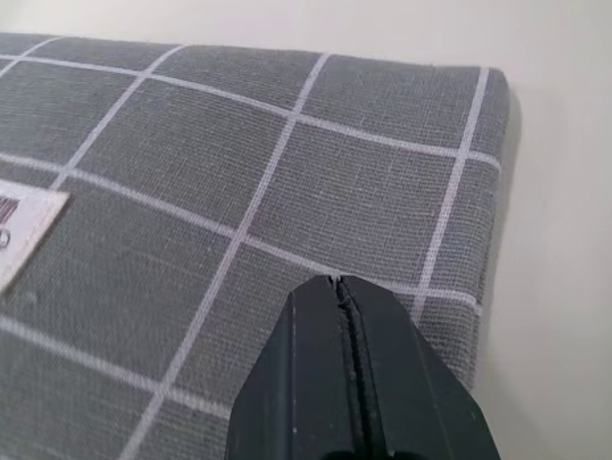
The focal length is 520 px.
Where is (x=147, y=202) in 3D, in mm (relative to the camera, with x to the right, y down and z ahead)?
(-33, -6, 110)

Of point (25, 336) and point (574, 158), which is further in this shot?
point (574, 158)

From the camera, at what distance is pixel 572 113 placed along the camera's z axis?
0.14 m

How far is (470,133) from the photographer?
0.12 m

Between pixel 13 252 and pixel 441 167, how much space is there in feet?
0.30

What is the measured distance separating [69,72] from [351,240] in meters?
0.09

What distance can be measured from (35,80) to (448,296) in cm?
11.8

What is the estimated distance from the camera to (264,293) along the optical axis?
100 millimetres

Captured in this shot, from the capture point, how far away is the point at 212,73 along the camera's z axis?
132 mm

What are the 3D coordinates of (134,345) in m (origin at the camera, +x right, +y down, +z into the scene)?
(-0.030, 0.021, 0.091)

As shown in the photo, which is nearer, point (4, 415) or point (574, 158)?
point (4, 415)

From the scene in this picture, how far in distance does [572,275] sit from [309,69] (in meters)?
0.08

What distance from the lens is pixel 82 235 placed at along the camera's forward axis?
0.342 ft

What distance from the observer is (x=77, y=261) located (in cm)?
10.0

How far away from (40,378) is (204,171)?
0.05 m

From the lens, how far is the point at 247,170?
4.56 inches

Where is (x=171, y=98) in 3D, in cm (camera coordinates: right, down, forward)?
(-3.2, -3.1, 12.6)

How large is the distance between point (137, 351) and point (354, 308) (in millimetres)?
39

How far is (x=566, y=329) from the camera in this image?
0.347 ft

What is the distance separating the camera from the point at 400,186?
11.3 centimetres
